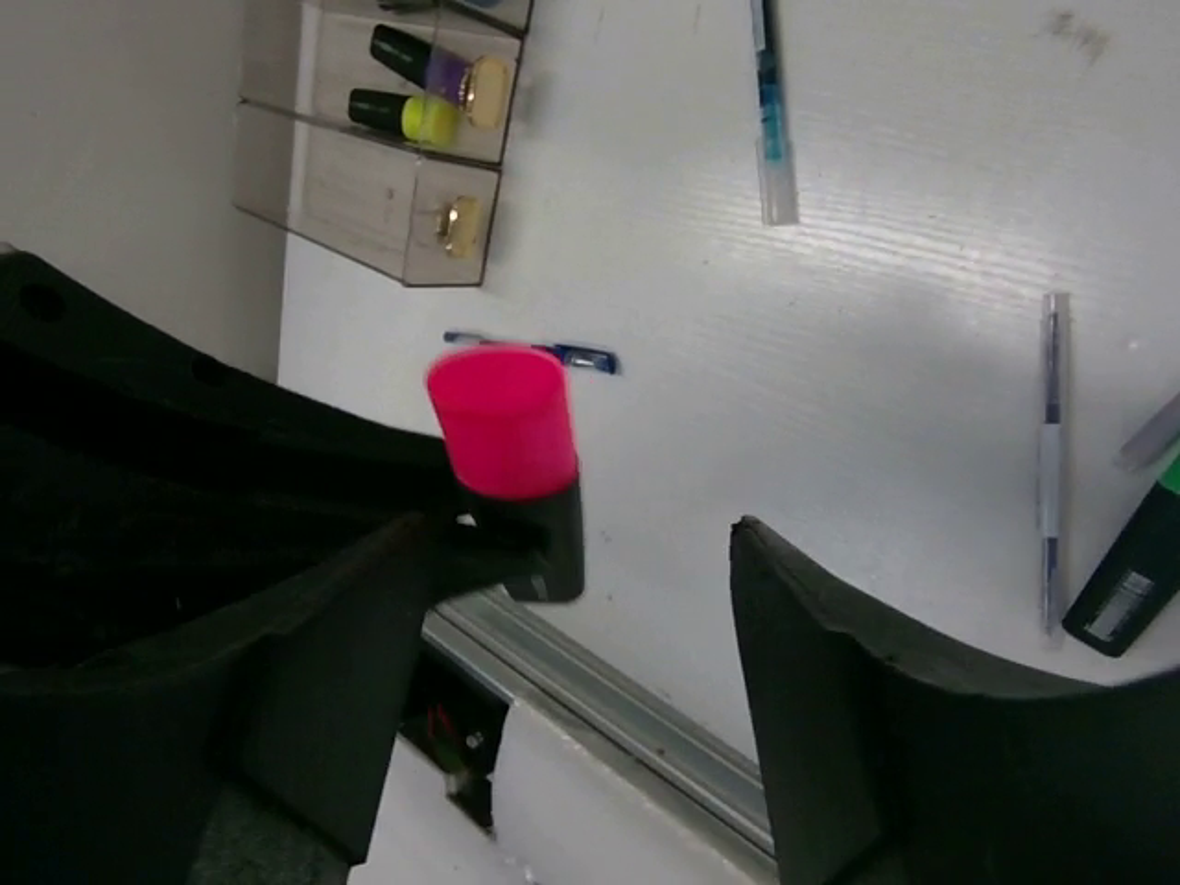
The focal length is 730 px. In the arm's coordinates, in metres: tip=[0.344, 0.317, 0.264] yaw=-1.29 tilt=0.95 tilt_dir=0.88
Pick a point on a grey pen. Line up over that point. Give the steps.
Grey pen: pixel (1051, 471)
Where the gripper would land: (922, 424)
Error right in the image ≈ 0.053 m
Error up in the image ≈ -0.015 m
Image right, in the arm's axes = (cos(yaw), sin(yaw)) = (cos(-1.29), sin(-1.29)) = (0.277, -0.961)
Image up, in the arm's axes = (-sin(yaw), cos(yaw)) = (0.961, 0.277)
Move = error right × image right + error up × image up = 0.053 × (0.277, -0.961) + (-0.015) × (0.961, 0.277) = (0.000, -0.055) m
Goal = tip + move = (0.344, 0.317) + (0.000, -0.055) = (0.344, 0.262) m
Distance to move = √(0.000² + (-0.055)²) = 0.055 m
Lined up to begin with (within 0.02 m)? 0.055 ≥ 0.02, so no
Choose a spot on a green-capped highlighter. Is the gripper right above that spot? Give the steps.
Green-capped highlighter: pixel (1132, 585)
Where the gripper would land: (922, 424)
Error right in the image ≈ 0.085 m
Error up in the image ≈ -0.057 m
Image right, in the arm's axes = (cos(yaw), sin(yaw)) = (cos(-1.29), sin(-1.29)) = (0.277, -0.961)
Image up, in the arm's axes = (-sin(yaw), cos(yaw)) = (0.961, 0.277)
Move = error right × image right + error up × image up = 0.085 × (0.277, -0.961) + (-0.057) × (0.961, 0.277) = (-0.031, -0.097) m
Goal = tip + move = (0.344, 0.317) + (-0.031, -0.097) = (0.313, 0.220) m
Distance to move = √((-0.031)² + (-0.097)²) = 0.102 m
Lined up (within 0.02 m)? 0.102 ≥ 0.02, so no
